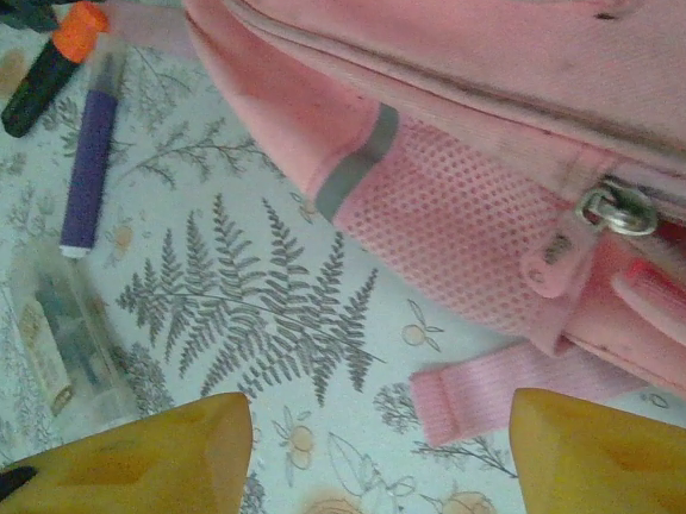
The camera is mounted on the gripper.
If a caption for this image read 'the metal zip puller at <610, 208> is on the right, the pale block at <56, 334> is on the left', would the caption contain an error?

no

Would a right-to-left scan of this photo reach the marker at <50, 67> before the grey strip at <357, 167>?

no

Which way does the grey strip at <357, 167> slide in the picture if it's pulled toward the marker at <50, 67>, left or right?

left

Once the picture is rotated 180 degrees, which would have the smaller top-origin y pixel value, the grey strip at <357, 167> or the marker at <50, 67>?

the grey strip

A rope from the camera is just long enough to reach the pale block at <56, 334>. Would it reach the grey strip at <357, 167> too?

yes

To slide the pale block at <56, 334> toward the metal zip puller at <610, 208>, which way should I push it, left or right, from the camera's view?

right

